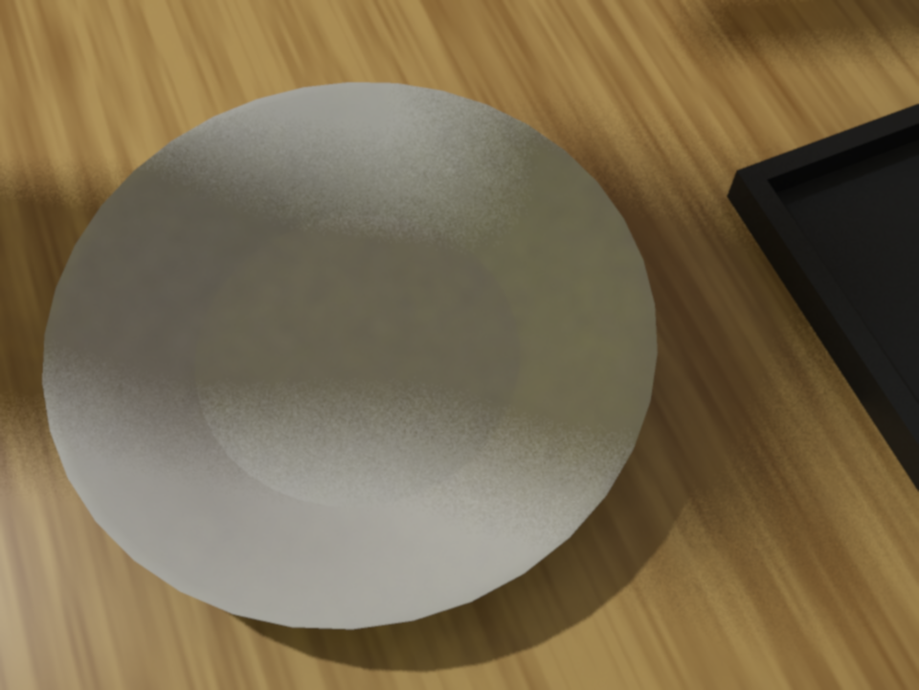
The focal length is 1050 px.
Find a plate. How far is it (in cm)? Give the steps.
Position in the image: (349, 356)
Edge pixels: (45, 398), (654, 311)
Apparent size = √((654 − 45)² + (398 − 311)²) = 615 px
Physical size ≈ 16.2 cm
Depth = focal length × physical size / apparent size = 1050 × 16.2 / 615 = 27.7 cm
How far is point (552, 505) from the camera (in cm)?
26.4
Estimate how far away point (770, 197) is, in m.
0.31
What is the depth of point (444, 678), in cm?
26.4
